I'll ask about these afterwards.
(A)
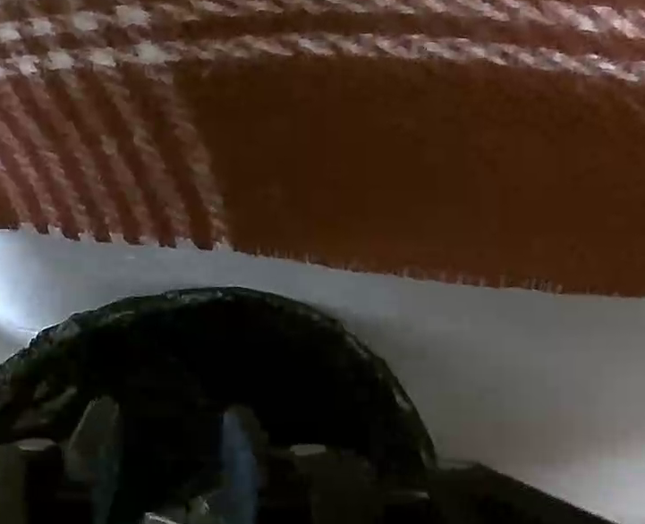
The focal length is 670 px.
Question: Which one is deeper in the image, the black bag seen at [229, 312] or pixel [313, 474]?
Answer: The black bag seen at [229, 312]

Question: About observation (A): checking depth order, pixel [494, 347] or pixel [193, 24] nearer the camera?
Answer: Pixel [193, 24]

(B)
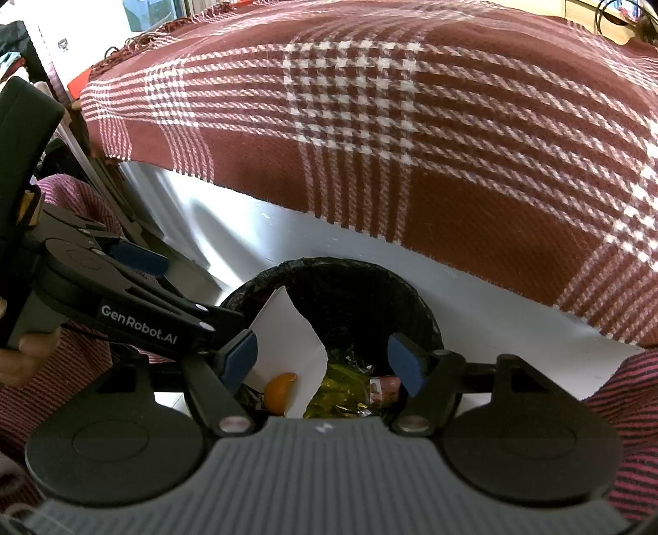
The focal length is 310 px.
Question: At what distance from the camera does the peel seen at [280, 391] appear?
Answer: 37.2 cm

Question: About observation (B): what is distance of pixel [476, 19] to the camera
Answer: 16.7 cm

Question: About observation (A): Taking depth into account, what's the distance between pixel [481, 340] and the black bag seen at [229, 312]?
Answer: 12.5 cm

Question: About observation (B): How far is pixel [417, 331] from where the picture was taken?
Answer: 32.4 cm

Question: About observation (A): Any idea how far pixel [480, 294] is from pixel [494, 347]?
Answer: 4.2 cm

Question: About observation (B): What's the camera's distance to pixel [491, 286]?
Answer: 25.8 cm

